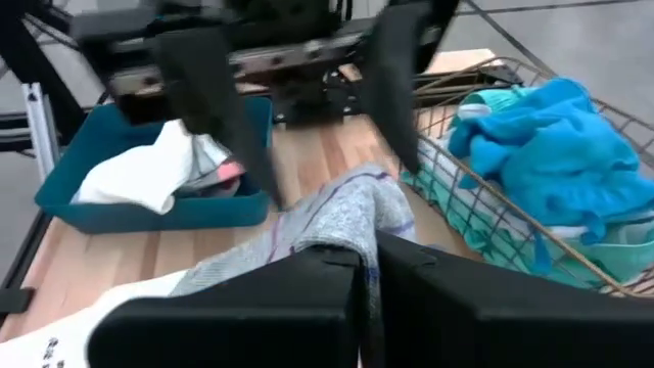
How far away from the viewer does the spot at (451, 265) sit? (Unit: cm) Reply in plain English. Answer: About 6.4 centimeters.
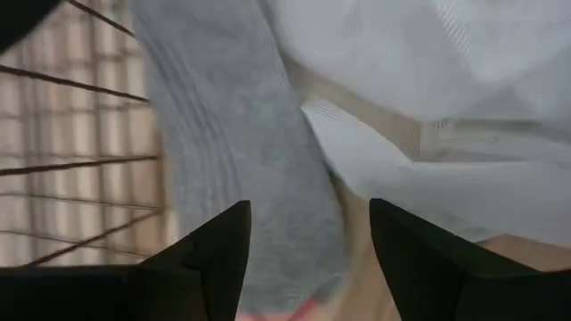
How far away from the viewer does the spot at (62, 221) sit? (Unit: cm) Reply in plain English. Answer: About 19.4 centimeters.
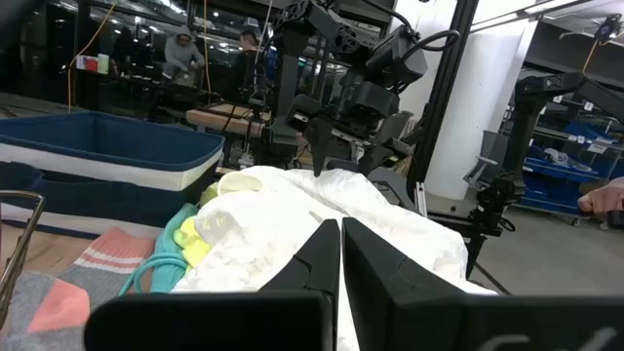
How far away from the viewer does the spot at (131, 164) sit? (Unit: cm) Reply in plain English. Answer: About 38.0 centimeters.
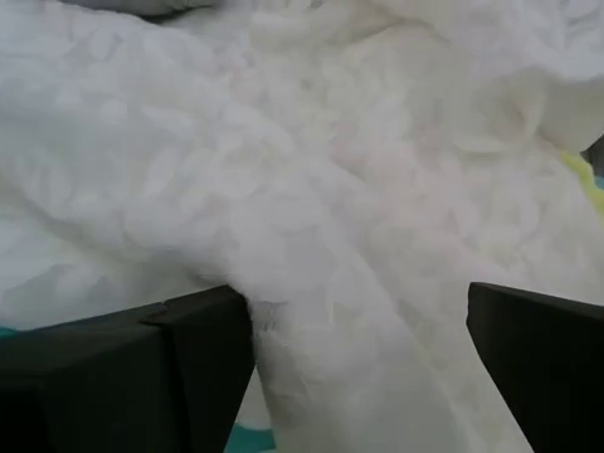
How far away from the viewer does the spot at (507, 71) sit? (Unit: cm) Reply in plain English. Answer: About 16.3 centimeters.
